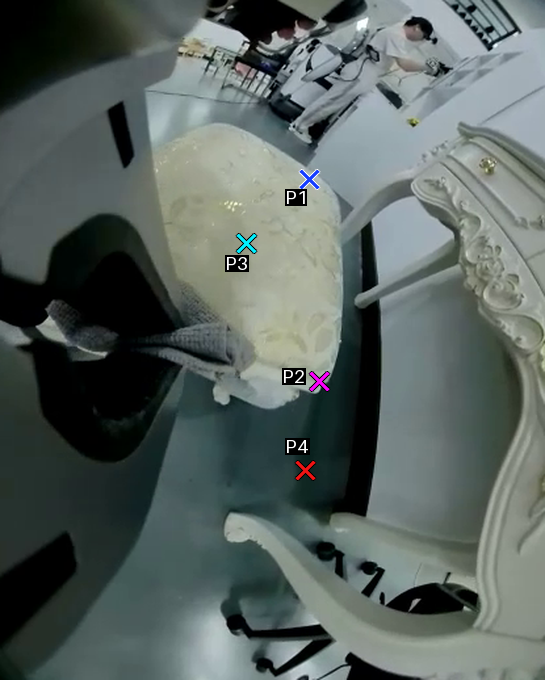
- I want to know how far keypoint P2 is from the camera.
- 6.8 inches
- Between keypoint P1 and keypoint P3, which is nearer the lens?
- keypoint P3
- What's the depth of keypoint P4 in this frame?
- 21.8 inches
